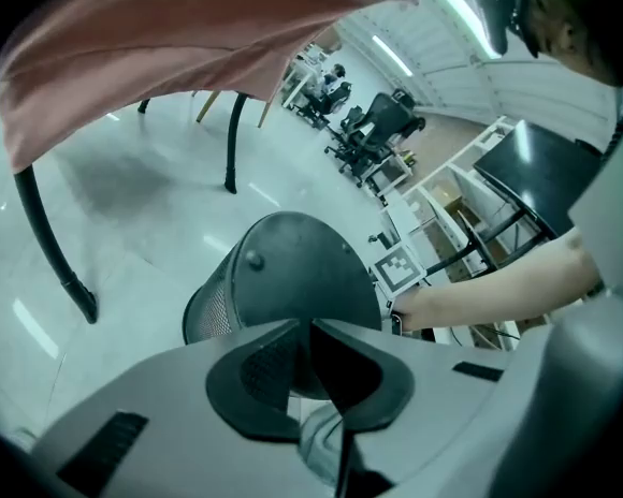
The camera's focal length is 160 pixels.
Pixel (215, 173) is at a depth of 47.4 cm.
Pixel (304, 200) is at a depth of 80.5 cm.
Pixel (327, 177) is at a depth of 129.9 cm.
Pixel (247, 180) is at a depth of 57.1 cm.
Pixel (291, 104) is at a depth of 233.2 cm.
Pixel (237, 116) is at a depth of 33.3 cm.
